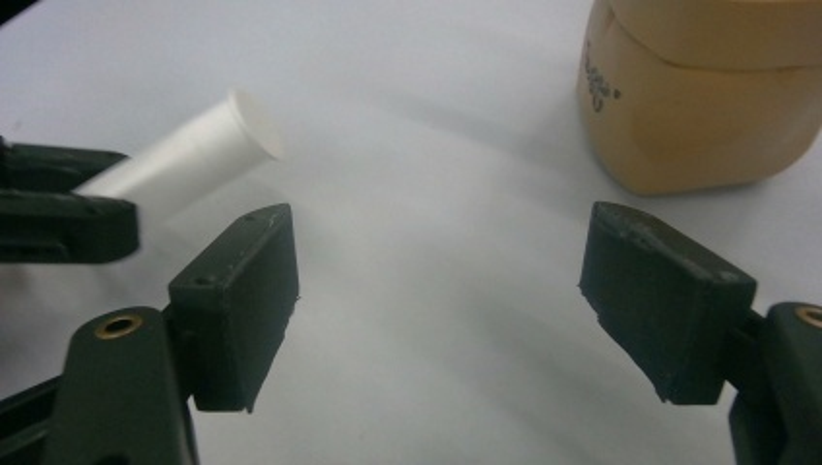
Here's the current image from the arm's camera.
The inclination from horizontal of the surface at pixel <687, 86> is 89°.
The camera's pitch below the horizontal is 58°.
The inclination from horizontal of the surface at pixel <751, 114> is 88°.
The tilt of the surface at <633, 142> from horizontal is 88°.
